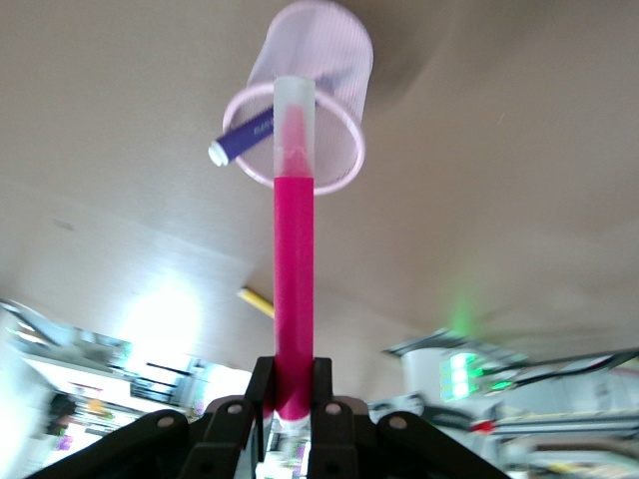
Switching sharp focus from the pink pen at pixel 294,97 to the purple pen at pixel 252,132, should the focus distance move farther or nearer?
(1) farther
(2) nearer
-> 1
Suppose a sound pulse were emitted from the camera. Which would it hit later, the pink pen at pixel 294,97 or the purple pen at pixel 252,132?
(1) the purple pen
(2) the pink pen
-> 1
